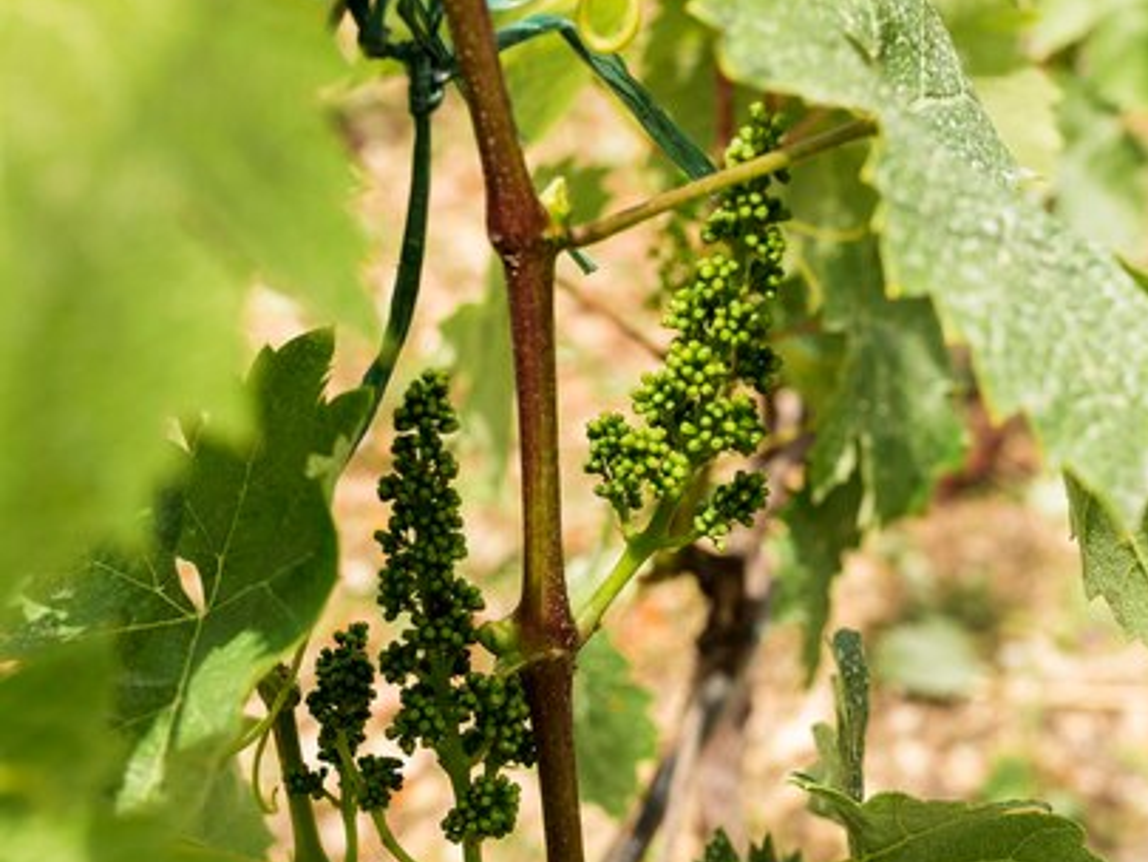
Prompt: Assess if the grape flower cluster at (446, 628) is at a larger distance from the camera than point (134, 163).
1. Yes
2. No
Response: 1.

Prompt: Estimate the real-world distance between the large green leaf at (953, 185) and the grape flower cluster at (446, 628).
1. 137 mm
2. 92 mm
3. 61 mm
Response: 1.

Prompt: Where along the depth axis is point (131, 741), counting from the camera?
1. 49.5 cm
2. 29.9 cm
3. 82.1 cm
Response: 1.

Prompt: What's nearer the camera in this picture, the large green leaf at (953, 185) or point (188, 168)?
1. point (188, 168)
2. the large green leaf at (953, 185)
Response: 1.

